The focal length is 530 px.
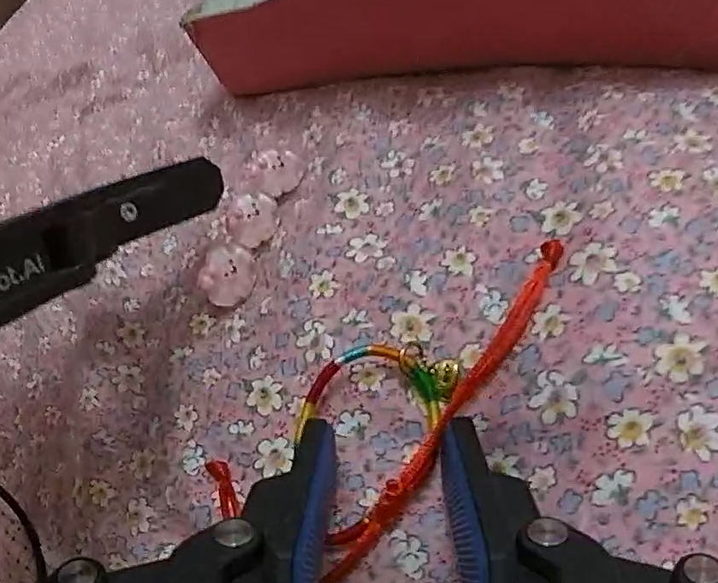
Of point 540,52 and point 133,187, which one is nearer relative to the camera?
point 133,187

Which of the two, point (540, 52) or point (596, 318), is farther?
point (540, 52)

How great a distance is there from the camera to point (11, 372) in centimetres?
21.1

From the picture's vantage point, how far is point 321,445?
0.11 m

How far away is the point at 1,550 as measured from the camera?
0.534ft

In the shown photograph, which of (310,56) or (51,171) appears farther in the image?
(51,171)

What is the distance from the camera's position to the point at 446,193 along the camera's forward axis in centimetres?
15.4

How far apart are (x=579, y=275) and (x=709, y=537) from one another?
67mm

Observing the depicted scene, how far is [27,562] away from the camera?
0.510ft

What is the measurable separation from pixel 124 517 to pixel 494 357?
0.12 metres

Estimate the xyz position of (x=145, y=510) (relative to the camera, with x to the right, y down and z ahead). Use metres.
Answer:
(-0.066, 0.066, 0.141)

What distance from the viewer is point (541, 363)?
111 mm

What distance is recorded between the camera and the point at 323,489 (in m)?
0.10

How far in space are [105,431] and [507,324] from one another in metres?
0.14

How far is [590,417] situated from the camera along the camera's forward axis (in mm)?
99

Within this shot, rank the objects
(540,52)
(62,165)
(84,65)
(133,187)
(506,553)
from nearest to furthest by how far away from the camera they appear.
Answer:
(506,553), (133,187), (540,52), (62,165), (84,65)

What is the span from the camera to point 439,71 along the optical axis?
0.19m

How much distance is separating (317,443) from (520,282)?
2.44 inches

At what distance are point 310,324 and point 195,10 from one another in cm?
16.5

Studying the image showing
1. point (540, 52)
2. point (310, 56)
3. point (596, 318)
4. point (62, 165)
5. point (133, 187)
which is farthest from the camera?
point (62, 165)

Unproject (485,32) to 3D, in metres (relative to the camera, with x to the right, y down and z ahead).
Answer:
(0.042, -0.089, 0.160)

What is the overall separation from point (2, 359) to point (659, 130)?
29.4 cm

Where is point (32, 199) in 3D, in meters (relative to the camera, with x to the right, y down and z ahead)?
(-0.220, -0.063, 0.301)
